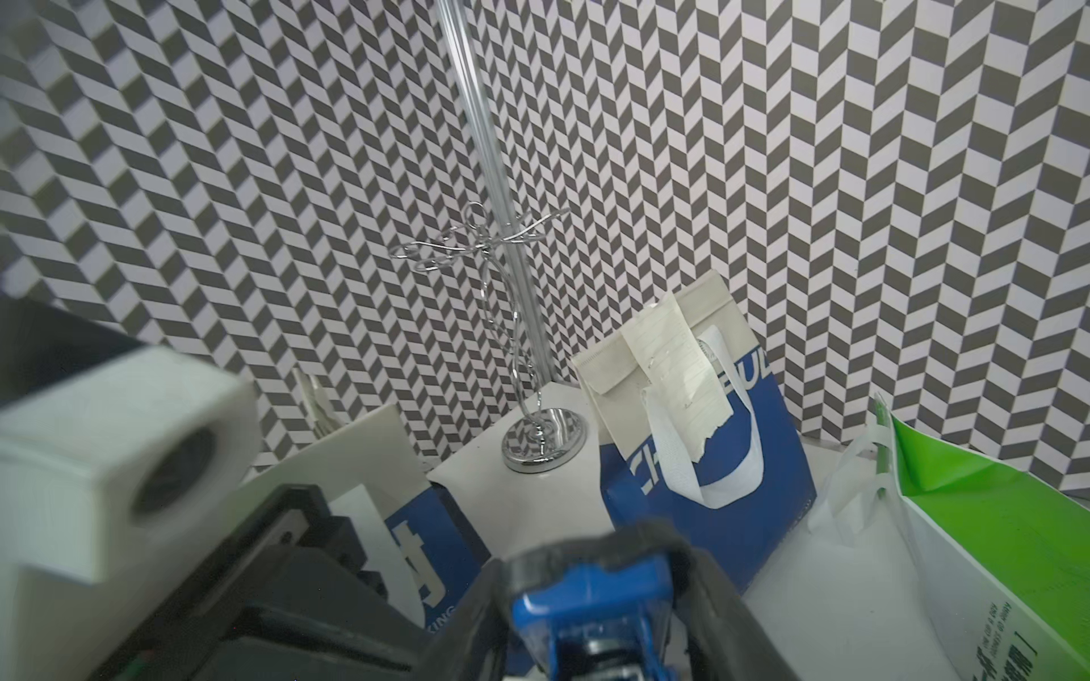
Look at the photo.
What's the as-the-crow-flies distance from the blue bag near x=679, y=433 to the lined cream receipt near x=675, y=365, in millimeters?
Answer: ~57 millimeters
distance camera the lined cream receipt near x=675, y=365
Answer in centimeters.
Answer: ~35 centimeters
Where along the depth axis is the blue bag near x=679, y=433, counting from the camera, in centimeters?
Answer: ~33 centimeters
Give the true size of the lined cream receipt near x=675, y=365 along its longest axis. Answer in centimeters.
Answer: ~12 centimeters
